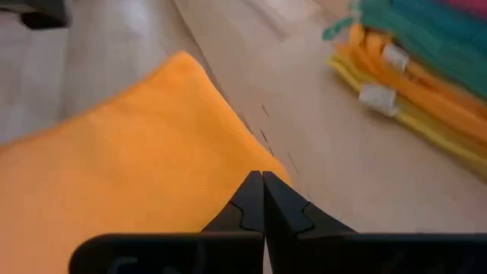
The maximum extent of the white tag at 377,95 is roughly 0.02 meters.
The z-distance from the camera to the cloth at 139,168 is 0.16 meters.
Relative to the camera, the white tag at 377,95 sits at a depth of 0.15 meters.
